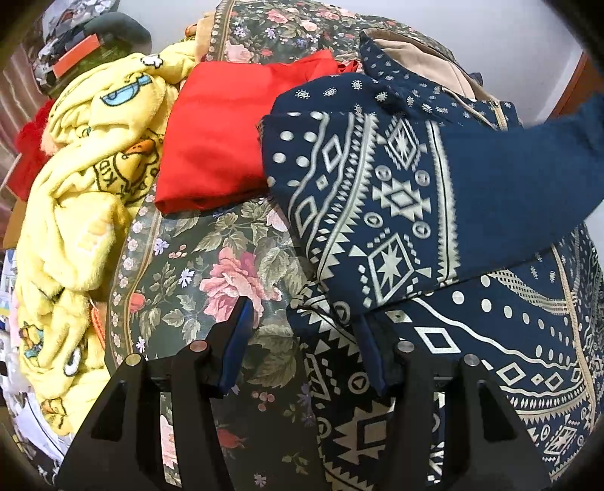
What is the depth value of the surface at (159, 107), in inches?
about 9.0 in
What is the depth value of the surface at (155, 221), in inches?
about 7.5 in
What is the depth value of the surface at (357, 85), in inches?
about 6.4 in
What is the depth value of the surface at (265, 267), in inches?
about 5.9 in
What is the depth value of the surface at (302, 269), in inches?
about 5.8 in
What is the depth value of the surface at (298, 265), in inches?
about 5.9 in
